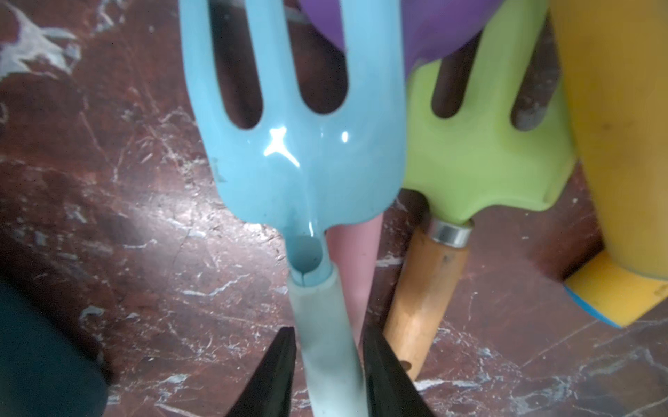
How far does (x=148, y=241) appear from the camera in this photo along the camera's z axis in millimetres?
110

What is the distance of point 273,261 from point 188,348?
0.081 metres

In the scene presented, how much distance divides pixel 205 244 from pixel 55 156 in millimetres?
64

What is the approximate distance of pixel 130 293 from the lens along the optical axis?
0.399ft

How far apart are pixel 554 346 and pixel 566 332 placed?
0.51 inches

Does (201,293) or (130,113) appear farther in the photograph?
(201,293)

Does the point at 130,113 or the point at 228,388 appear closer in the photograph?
the point at 130,113

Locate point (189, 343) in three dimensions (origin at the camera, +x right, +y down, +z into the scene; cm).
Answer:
(-8.2, 7.6, 13.8)

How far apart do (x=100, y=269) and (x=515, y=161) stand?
191mm

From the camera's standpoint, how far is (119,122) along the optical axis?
0.290 feet

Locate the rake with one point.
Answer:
(300, 162)

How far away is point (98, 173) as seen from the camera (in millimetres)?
96

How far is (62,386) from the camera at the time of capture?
118 mm

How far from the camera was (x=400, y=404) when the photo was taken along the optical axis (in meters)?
0.059

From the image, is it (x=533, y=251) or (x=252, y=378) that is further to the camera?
(x=533, y=251)

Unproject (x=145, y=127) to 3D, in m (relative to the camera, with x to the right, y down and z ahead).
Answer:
(-0.069, -0.028, 0.089)

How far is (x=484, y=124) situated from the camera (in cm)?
8.7

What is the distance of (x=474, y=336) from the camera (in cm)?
14.7
